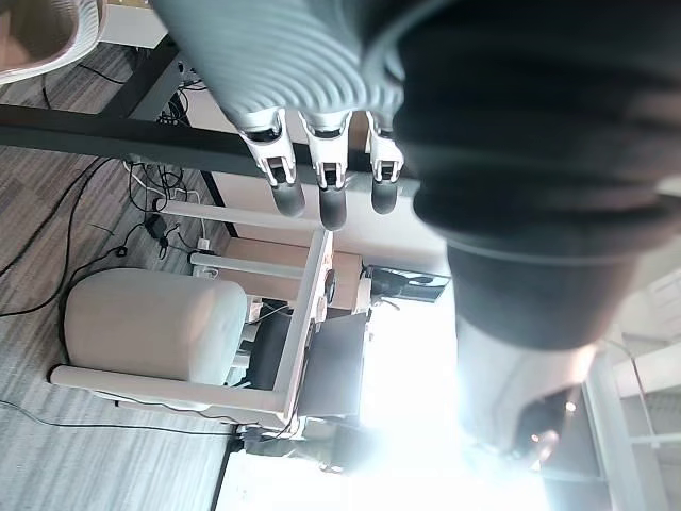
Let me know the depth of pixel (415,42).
0.057 m.

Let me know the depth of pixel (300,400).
1.034 m.

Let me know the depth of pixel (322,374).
1.062 m.

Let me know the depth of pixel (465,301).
0.066 m.

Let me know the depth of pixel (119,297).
0.895 m.

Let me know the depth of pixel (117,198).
0.994 m.

